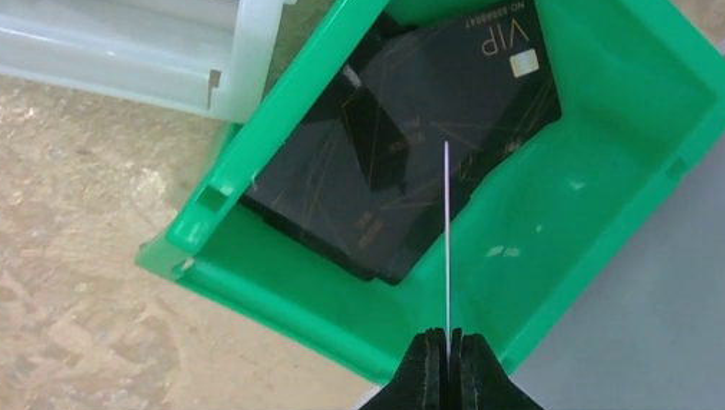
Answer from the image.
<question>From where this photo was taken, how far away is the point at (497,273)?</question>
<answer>Roughly 24.0 cm.</answer>
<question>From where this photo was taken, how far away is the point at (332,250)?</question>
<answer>Roughly 26.7 cm.</answer>
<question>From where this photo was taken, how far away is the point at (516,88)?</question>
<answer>Roughly 24.6 cm.</answer>
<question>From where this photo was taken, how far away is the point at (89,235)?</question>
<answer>Roughly 26.7 cm.</answer>
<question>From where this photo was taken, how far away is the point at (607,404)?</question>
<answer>Roughly 25.5 cm.</answer>
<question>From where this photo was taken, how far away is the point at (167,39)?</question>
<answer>Roughly 20.5 cm.</answer>
